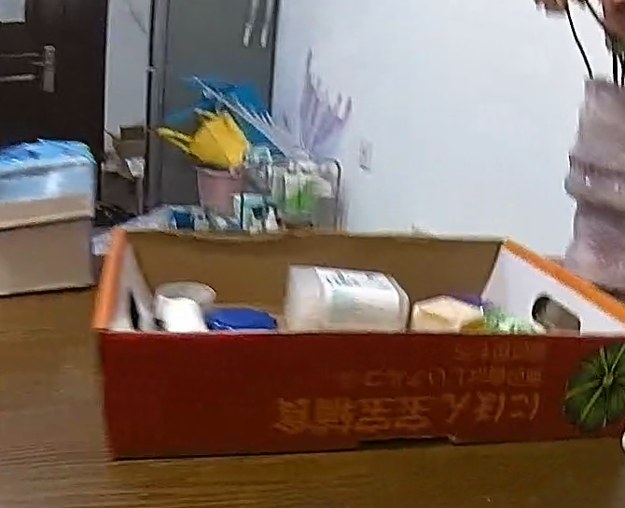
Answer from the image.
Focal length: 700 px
**Distance of the spot at x=324, y=420 from the lens (inches)?**
13.9 inches

**Estimate depth: the spot at x=585, y=123. Measure in inches.**
29.7 inches

**how far is the spot at x=324, y=420 from the spot at x=470, y=3 in real life
Measure in inches.**
55.3 inches

**Nearer to camera: the spot at x=553, y=145, or the spot at x=263, y=419?**
the spot at x=263, y=419

**please estimate depth for the spot at x=470, y=3
Measure in inches.**
60.2 inches

**the spot at x=126, y=147 further from lens than the spot at x=572, y=454**
yes

**Straight-line distance, the spot at x=585, y=123 to the spot at x=126, y=147 (inches)?**
152.6 inches

**Could you work out the distance between the spot at x=553, y=145 and the spot at x=572, y=454 (inches)?**
38.7 inches

